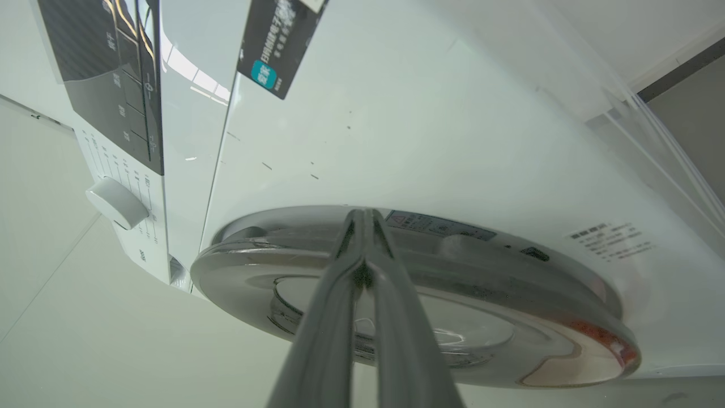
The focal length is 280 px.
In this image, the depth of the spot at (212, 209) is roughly 9 inches.
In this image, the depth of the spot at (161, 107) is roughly 6 inches.
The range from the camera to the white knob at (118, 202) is 10 inches.
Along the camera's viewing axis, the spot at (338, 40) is 4 inches out.
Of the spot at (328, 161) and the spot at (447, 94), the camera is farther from the spot at (328, 161).
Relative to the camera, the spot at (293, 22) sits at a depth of 4 inches.
